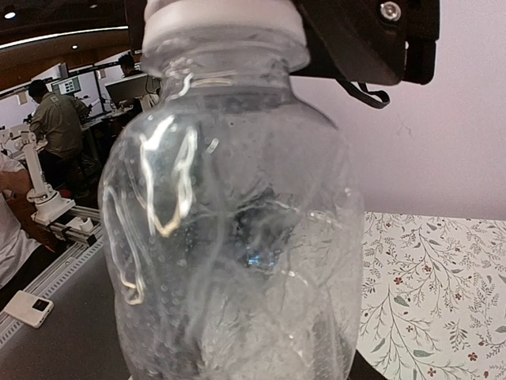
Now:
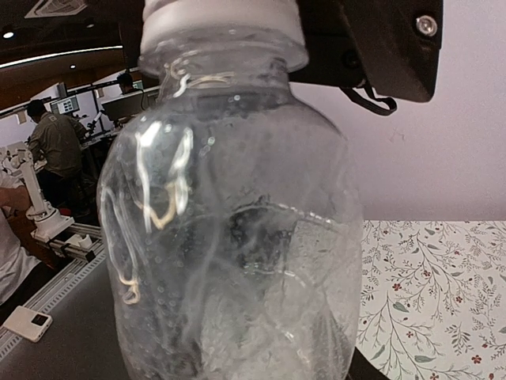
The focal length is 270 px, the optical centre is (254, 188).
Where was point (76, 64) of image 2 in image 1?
[78, 44]
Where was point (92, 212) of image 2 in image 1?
[91, 193]
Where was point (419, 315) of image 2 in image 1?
[419, 310]
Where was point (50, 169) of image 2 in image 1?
[51, 151]
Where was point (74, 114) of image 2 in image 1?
[76, 95]
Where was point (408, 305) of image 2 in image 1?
[408, 300]
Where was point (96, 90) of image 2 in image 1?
[98, 71]
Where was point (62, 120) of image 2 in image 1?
[64, 101]
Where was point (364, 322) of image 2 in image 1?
[366, 314]
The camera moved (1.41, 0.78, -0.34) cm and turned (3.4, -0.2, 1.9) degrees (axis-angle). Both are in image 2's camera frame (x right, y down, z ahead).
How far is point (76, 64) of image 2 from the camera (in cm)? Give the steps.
In image 1: (78, 44)
Lens distortion: too large to triangulate
Depth: about 388.5 cm
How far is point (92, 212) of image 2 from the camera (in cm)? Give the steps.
In image 1: (91, 193)
Lens distortion: too large to triangulate
Depth: about 274.7 cm
